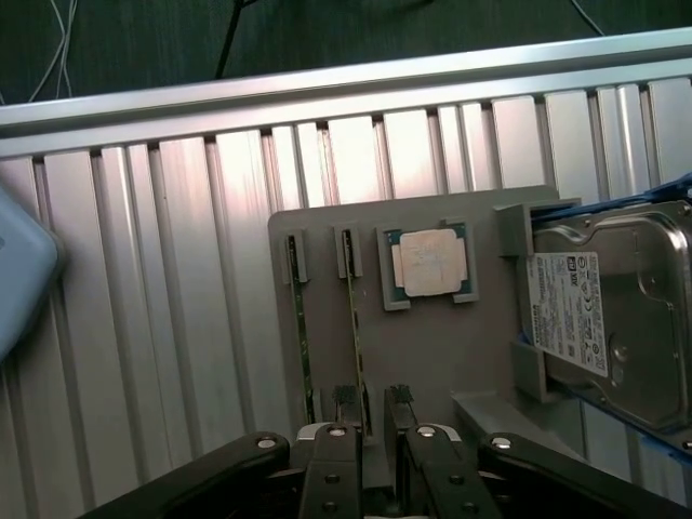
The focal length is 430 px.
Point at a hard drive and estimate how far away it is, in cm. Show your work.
Position in the image: (607, 297)
Endpoints: (606, 212), (606, 409)
Size in the image = 409 - 212 = 197 px
Actual size ≈ 9.8 cm
Distance = focal length * actual size / size in the image = 430 * 9.8 / 197 = 21.4 cm
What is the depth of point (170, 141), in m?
0.300
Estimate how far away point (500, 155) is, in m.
0.306
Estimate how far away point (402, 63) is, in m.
0.304
